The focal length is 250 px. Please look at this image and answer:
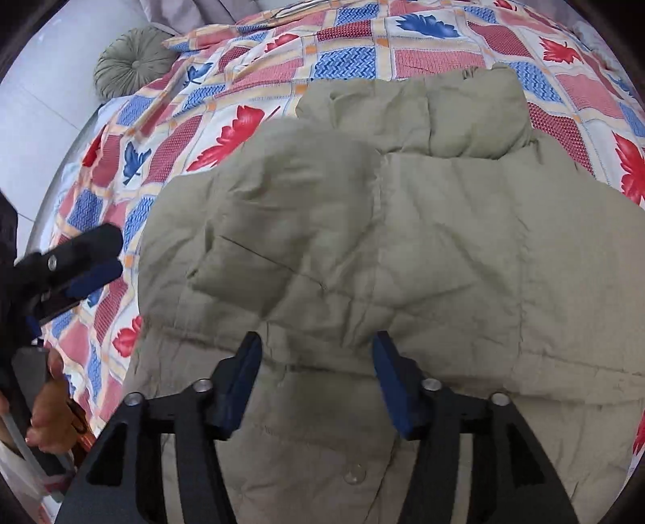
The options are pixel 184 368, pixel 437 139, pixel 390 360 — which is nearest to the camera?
pixel 390 360

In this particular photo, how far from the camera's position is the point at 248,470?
0.131m

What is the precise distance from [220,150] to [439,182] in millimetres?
308

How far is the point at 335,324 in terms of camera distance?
5.64 inches

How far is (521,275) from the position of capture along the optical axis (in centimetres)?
10.8

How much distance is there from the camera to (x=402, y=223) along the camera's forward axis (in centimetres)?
14.1

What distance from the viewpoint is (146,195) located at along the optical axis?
1.097 ft

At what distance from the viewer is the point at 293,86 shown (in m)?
0.290

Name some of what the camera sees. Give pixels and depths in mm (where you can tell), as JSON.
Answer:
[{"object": "round grey-green cushion", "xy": [133, 61]}, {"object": "jacket", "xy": [403, 242], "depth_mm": 138}]

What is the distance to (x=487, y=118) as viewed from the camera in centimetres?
13.2

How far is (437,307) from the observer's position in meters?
0.123

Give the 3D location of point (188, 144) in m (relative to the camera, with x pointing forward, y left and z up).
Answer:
(0.337, 0.214, 0.221)

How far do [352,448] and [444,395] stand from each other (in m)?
0.094

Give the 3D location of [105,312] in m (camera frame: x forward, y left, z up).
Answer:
(0.313, 0.364, -0.063)

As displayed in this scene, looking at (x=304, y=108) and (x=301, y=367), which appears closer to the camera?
(x=301, y=367)

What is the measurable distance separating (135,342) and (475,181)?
377 mm

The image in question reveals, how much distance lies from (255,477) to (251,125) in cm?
40.9

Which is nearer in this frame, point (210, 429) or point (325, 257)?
point (210, 429)
